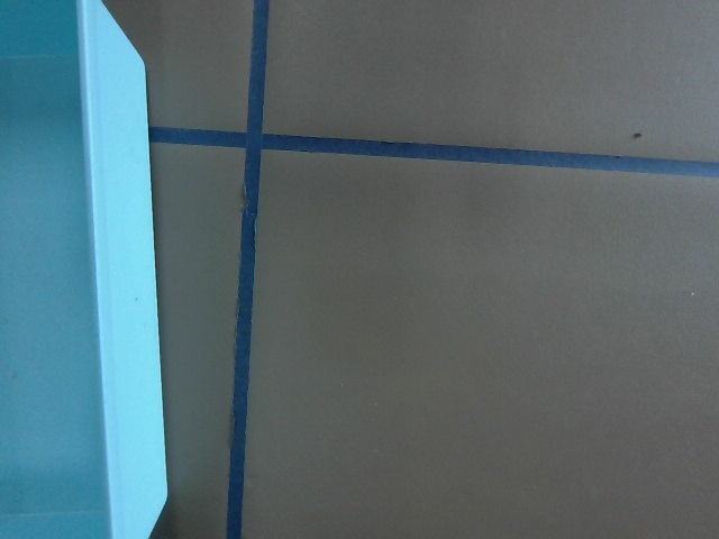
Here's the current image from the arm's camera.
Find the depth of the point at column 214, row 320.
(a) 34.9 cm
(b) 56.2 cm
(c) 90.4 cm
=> a
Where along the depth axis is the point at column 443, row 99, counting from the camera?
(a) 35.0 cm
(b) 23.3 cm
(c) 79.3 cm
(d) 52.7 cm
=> a
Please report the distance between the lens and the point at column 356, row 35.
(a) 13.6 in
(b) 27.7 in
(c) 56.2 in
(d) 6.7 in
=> a
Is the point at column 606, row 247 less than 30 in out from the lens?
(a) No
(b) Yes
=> b
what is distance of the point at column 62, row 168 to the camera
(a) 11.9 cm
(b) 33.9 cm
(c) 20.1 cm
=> b
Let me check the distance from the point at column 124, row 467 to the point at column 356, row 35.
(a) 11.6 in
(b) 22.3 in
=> a
